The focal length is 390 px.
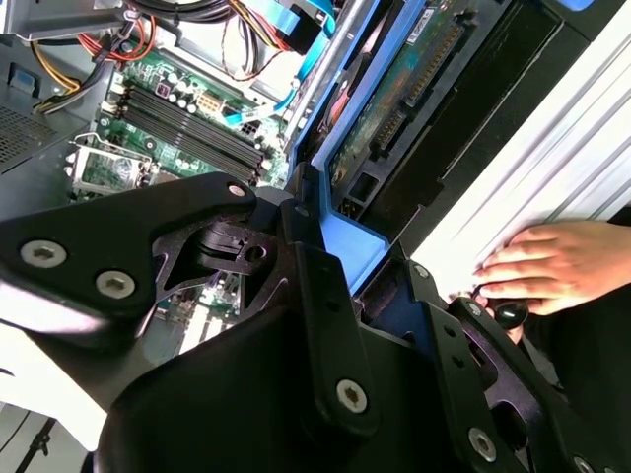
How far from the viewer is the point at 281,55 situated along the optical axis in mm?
335

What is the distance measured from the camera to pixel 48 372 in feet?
0.207

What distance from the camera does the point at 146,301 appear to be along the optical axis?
0.220 ft

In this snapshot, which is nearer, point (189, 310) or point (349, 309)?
point (349, 309)

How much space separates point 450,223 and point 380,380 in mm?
380

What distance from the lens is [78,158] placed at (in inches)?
13.83

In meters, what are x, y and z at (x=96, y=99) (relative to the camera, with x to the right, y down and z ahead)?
(-0.201, -0.125, 0.357)

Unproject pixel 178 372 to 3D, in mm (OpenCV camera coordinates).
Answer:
(-22, 22, 62)

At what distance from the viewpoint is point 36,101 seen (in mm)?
351

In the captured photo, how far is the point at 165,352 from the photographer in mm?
397

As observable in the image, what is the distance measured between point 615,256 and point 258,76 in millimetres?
400

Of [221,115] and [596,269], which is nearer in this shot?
[221,115]

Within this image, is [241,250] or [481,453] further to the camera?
[241,250]

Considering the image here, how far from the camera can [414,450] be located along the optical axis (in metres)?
0.069

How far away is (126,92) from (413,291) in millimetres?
325

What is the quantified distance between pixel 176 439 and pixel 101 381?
19mm

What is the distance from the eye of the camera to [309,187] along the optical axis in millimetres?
145

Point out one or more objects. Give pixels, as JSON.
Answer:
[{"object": "disk", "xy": [404, 89]}]
